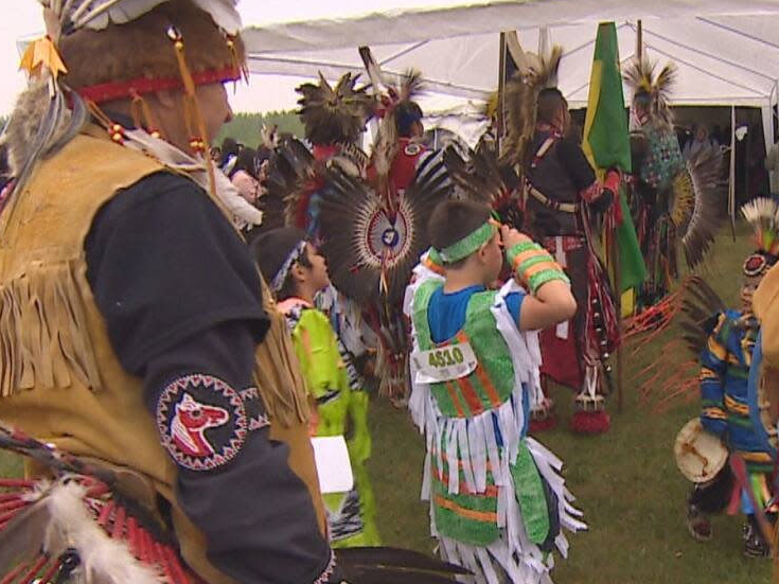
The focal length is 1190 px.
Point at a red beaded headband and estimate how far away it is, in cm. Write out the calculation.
Position in the image: (154, 84)
Edges: (81, 95), (243, 72)
Apparent size = √((243 − 81)² + (95 − 72)²) = 164 px
True size ≈ 21.4 cm
Distance = focal length × true size / apparent size = 1190 × 21.4 / 164 = 155.3 cm
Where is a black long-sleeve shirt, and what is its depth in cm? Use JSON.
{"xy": [213, 338], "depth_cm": 140.4}
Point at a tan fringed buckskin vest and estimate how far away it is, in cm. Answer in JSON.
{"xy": [75, 350], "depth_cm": 141.9}
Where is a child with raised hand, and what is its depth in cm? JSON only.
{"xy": [491, 422], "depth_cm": 272.5}
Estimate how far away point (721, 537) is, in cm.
351.1
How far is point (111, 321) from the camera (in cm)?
140.6
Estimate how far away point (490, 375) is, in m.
2.691
